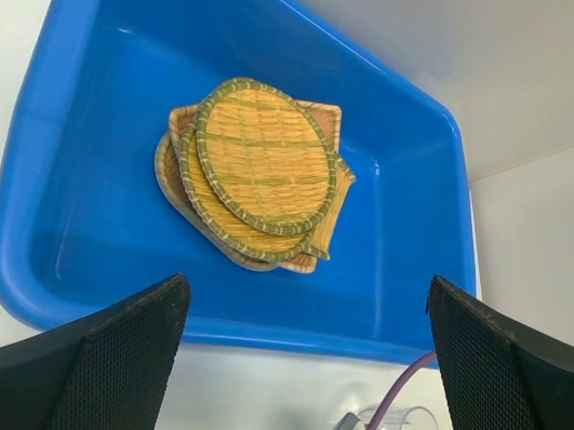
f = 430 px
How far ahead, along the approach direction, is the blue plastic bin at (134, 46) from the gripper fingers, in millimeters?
About 379 mm, forward only.
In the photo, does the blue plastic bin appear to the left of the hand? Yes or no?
yes
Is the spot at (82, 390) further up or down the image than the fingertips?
The spot at (82, 390) is further down in the image.
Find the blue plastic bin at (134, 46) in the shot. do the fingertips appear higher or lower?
The fingertips are lower in the shot.
